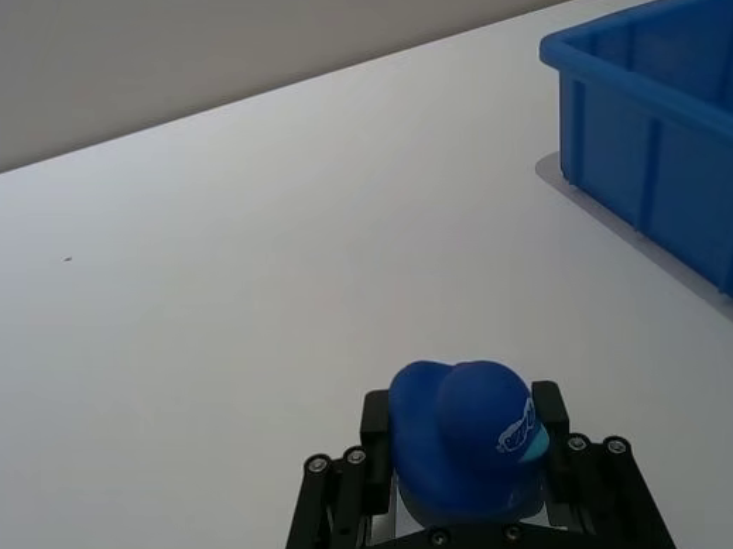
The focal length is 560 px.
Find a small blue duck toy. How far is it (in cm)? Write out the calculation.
Location: (469, 435)
Edge pixels: (391, 445), (546, 436)
Size in the image = √((546 - 391)² + (445 - 436)²) = 155 px
Real size ≈ 4.4 cm
Depth = focal length × real size / size in the image = 560 × 4.4 / 155 = 15.9 cm
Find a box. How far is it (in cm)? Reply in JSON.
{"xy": [667, 139], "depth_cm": 21.4}
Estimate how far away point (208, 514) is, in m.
0.180
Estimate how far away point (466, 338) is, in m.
0.225
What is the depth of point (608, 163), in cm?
25.8
